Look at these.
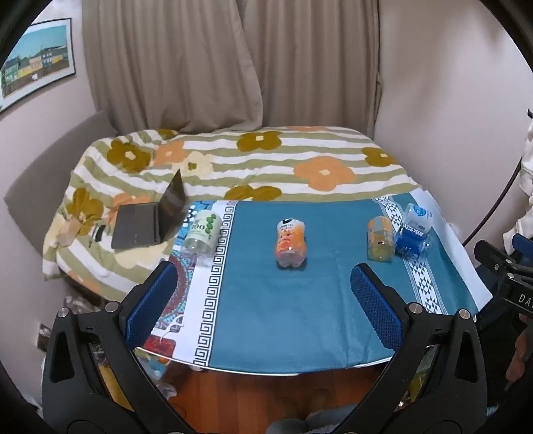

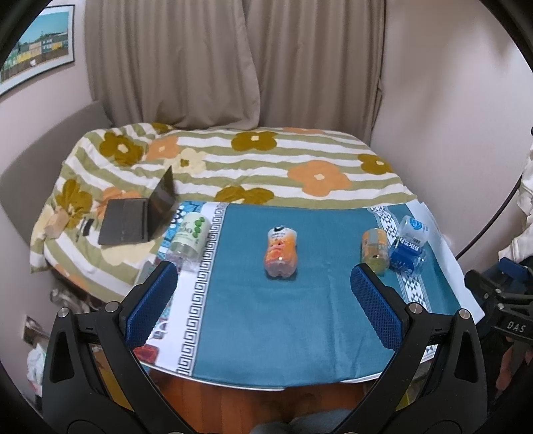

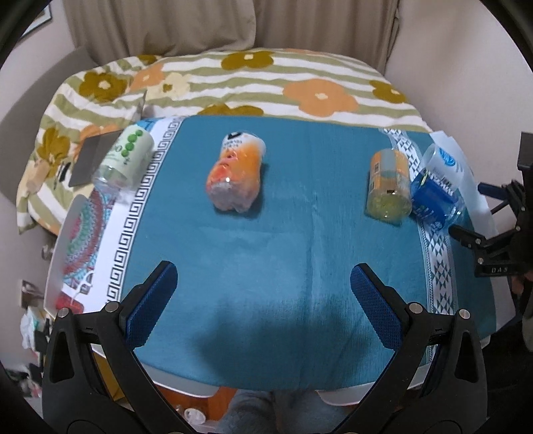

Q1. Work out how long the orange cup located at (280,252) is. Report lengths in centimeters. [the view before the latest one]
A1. 9.7 centimetres

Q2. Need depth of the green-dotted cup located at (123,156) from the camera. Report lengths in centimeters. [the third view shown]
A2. 23.1 centimetres

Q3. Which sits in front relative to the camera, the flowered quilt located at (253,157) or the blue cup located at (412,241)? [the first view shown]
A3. The blue cup

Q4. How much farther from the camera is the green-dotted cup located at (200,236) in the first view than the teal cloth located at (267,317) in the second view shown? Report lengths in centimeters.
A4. 7.3 centimetres

